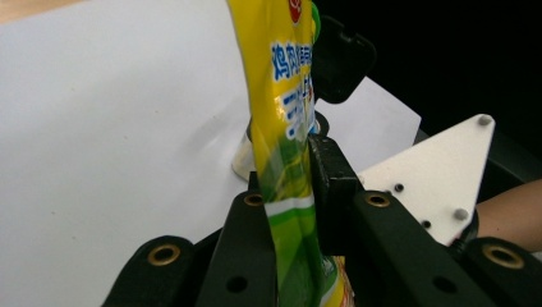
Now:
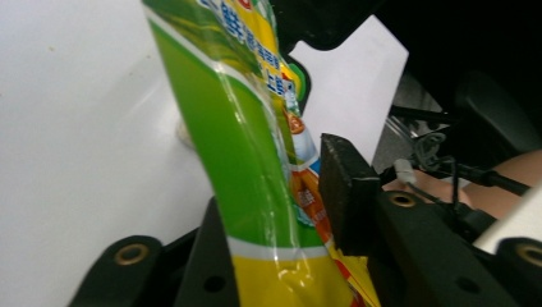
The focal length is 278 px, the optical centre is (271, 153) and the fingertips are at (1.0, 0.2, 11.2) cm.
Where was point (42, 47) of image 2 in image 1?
[150, 111]
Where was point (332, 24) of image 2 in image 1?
[339, 84]
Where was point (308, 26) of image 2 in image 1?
[322, 88]
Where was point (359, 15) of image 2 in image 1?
[358, 76]
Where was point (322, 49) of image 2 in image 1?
[335, 102]
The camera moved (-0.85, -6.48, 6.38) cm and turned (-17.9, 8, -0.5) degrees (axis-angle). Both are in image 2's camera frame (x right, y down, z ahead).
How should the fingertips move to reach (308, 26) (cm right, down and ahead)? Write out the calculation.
In image 1: (322, 88)
Lens distortion: small
Corrected for the turn = (322, 88) rotated by (17.9, -8, 0.5) degrees = (287, -12)
Shift in y = -12 − 26 = -38 px
Pixels from centre = -12 − 153 = -165 px
Depth = (focal length × move down − pixels from centre × move ahead) / shift = (278 × (-6.48) − (-165) × 6.38) / (-38) = (-1801.44 − (-1052.7)) / (-38) = -748.74 / (-38) = 19.7 cm
Right of the camera = (x − centre x) × depth / focal length = (308 − 271) × 19.7 / 278 = 2.6 cm
Down from the camera = (y − centre y) × depth / focal length = (26 − 153) × 19.7 / 278 = -9.0 cm
From the fingertips = (right, down, depth) − fingertips = (2.6, -9.0, 19.7) − (1.0, 0.2, 11.2) = (1.6, -9.2, 8.5) cm
Between the fingers? no
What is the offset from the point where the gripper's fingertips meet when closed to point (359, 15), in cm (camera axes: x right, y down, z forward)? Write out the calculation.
In image 1: (358, 76)
Lens distortion: small
Corrected for the turn = (358, 76) rotated by (17.9, -8, 0.5) degrees = (327, -24)
Shift in y = -24 − 15 = -39 px
Pixels from centre = -24 − 153 = -177 px
Depth = (focal length × move down − pixels from centre × move ahead) / shift = (278 × (-6.48) − (-177) × 6.38) / (-39) = (-1801.44 − (-1129.26)) / (-39) = -672.18 / (-39) = 17.2 cm
Right of the camera = (x − centre x) × depth / focal length = (359 − 271) × 17.2 / 278 = 5.4 cm
Down from the camera = (y − centre y) × depth / focal length = (15 − 153) × 17.2 / 278 = -8.5 cm
From the fingertips = (right, down, depth) − fingertips = (5.4, -8.5, 17.2) − (1.0, 0.2, 11.2) = (4.4, -8.7, 6.0) cm
Between the fingers? no
